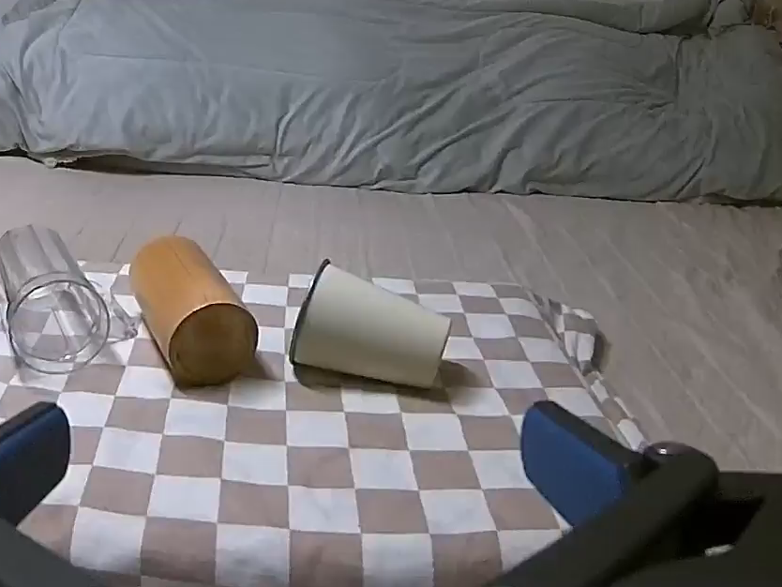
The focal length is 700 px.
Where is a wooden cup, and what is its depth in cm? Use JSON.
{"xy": [191, 310], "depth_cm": 46.8}
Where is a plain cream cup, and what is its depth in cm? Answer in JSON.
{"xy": [369, 323], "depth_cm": 48.6}
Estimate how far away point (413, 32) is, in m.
1.35
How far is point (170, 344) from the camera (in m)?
0.47
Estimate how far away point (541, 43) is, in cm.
135.7
